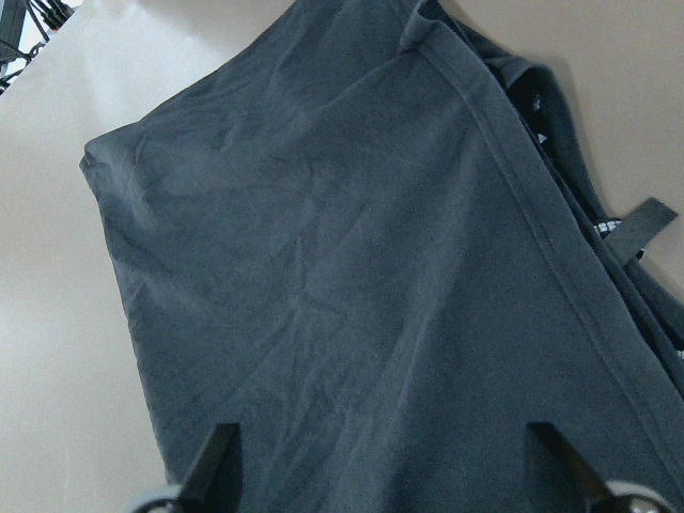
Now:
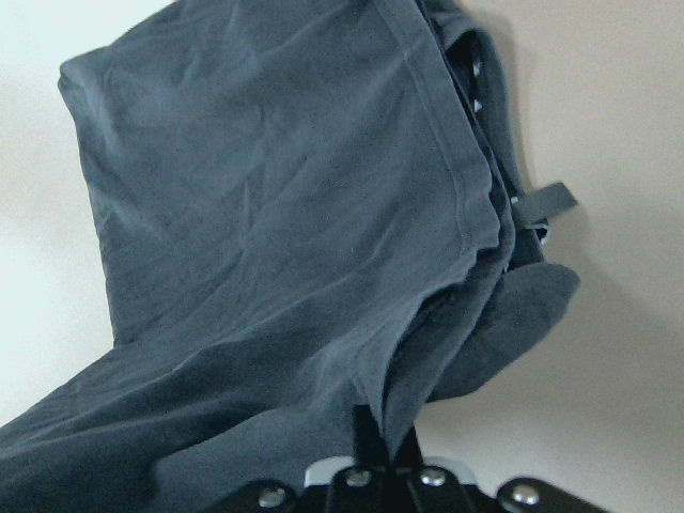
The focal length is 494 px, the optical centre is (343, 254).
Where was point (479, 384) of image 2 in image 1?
out of view
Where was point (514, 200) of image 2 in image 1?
moved
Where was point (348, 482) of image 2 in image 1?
on the gripper
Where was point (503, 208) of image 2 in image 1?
moved
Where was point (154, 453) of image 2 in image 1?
out of view
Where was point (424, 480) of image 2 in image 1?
on the gripper
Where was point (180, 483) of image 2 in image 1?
out of view
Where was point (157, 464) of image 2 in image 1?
out of view
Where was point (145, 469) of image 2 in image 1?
out of view
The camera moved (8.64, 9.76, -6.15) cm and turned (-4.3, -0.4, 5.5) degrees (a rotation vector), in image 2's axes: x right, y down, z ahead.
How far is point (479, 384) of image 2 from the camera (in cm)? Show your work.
In image 1: out of view, so can't triangulate
Depth by eye ≈ 19.5 cm
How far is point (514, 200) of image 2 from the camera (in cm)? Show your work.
In image 1: it moved, so can't triangulate
Depth by eye ≈ 24.8 cm
